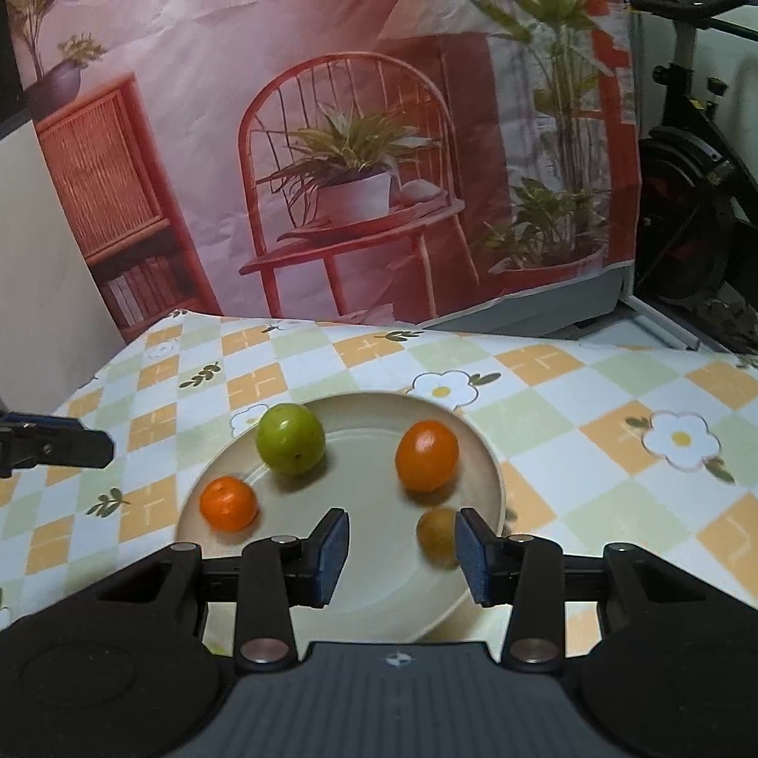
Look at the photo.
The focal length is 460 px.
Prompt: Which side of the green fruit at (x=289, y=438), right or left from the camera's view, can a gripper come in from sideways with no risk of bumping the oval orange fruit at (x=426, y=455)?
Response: left

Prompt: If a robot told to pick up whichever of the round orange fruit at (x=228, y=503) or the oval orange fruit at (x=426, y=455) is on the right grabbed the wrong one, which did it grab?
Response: the round orange fruit

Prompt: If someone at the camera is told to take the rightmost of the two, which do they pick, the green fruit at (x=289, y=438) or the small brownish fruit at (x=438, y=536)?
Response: the small brownish fruit

